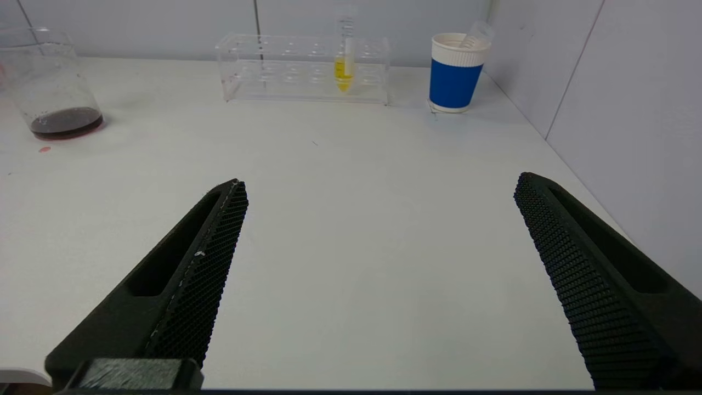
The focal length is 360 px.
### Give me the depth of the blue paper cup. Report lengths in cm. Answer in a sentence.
The image puts the blue paper cup at a depth of 45.4 cm.

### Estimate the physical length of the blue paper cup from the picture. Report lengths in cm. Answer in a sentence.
The object referred to as the blue paper cup is roughly 11.1 cm long.

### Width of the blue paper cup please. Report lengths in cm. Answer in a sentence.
To grasp the blue paper cup, the gripper must open about 6.5 cm.

